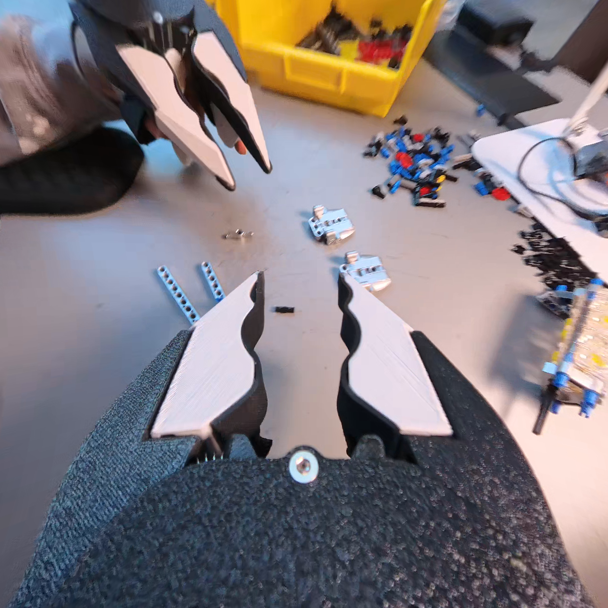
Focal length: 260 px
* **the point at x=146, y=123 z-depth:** 197mm
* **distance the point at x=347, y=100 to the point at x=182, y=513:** 416mm
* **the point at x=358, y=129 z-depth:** 324mm
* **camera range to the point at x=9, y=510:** 154mm
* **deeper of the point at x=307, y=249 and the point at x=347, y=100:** the point at x=347, y=100
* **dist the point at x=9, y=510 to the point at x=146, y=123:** 273mm
